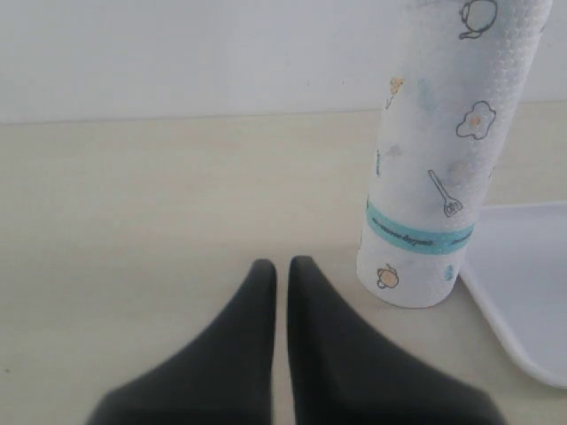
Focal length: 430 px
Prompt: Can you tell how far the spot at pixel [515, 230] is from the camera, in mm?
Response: 414

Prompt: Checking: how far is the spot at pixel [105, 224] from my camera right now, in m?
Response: 0.436

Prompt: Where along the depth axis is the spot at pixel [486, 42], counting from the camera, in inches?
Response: 9.0

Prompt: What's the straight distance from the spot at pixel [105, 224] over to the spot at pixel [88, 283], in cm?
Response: 8.2

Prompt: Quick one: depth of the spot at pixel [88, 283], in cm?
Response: 36.8

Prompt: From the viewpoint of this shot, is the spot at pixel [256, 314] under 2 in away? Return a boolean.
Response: false

